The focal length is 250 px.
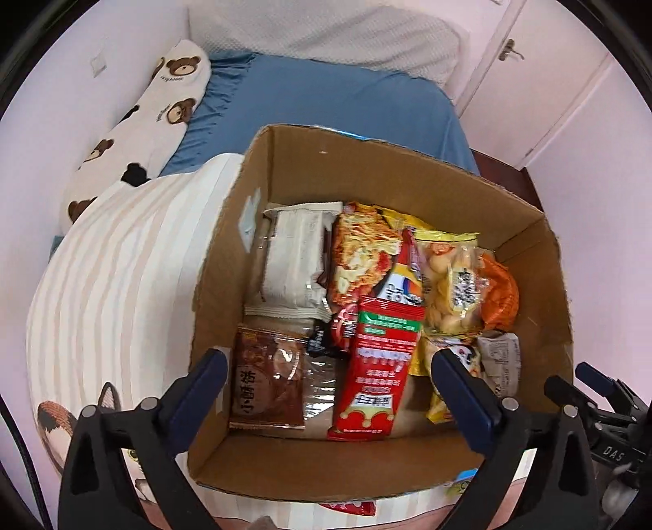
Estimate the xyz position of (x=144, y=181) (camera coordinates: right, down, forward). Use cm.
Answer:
(-60.2, -31.2, 60.4)

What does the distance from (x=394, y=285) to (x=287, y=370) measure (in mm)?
118

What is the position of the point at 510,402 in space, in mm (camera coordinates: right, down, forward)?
(62, 43, 60)

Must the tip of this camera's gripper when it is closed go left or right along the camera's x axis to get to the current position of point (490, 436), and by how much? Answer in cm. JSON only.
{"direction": "right", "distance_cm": 5.0}

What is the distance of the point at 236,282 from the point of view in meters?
0.182

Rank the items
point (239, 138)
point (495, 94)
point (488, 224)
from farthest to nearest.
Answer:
point (495, 94), point (239, 138), point (488, 224)

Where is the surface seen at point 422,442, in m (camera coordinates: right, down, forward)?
(0.088, 0.156, 0.186)

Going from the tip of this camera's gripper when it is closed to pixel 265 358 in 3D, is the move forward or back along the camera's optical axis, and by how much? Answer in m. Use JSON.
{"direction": "forward", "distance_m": 0.064}

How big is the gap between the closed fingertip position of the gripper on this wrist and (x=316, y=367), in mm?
94

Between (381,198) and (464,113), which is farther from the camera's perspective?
(464,113)

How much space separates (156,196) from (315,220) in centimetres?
22.6

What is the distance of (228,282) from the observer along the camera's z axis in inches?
6.42

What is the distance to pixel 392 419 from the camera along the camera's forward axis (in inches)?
7.79

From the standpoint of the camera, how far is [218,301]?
0.480ft

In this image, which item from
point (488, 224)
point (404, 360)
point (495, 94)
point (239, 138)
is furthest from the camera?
point (495, 94)

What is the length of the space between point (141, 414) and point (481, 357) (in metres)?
0.280

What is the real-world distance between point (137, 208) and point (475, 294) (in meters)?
0.417

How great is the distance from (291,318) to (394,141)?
2.730 feet

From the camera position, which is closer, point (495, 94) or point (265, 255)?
point (265, 255)

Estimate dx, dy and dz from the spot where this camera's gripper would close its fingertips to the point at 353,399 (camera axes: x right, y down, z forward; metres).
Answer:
(0.020, 0.067, 0.059)

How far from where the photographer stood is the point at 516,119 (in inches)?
45.45

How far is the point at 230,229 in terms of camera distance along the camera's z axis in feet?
0.505

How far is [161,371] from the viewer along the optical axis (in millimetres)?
185

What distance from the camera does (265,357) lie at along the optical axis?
19.5cm

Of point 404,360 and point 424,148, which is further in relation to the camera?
point 424,148

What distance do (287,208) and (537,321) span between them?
0.319m

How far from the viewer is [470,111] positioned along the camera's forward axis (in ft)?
4.058
